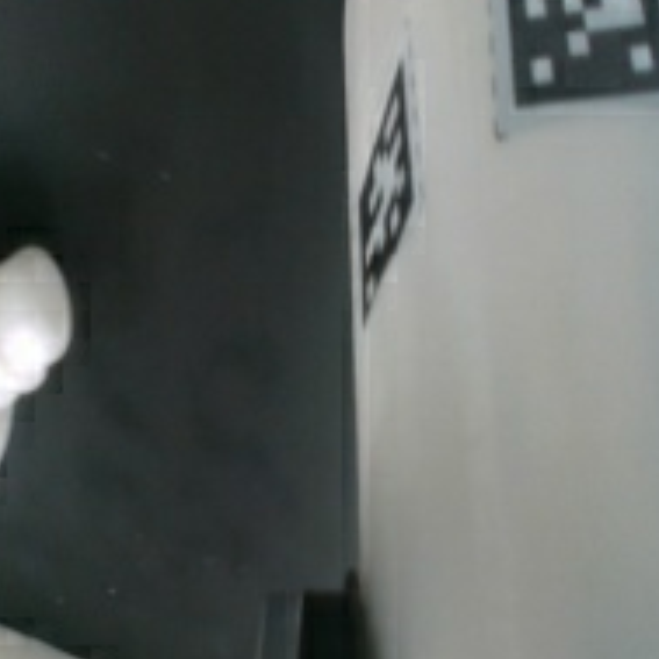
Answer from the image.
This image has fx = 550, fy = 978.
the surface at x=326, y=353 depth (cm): 18.1
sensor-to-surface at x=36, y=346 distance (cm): 15.7
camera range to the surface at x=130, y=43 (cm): 14.9
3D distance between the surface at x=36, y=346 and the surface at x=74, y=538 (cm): 9.1
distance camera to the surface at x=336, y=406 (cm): 18.9
